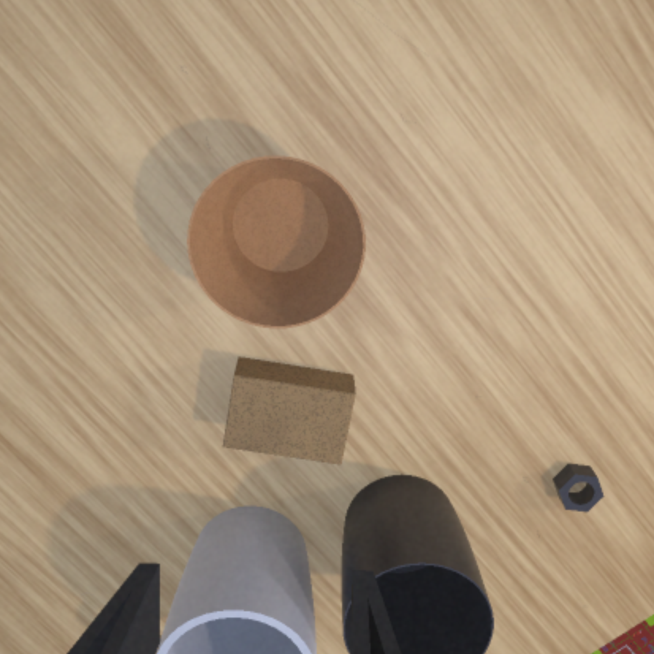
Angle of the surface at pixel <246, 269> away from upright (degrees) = 25
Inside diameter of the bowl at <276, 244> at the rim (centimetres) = 9.1
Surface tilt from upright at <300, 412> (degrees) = 90
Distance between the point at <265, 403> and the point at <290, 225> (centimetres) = 10.4
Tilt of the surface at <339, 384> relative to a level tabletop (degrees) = 89
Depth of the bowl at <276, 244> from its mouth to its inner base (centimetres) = 4.4
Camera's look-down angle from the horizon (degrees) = 69
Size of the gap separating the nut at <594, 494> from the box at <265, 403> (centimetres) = 14.1
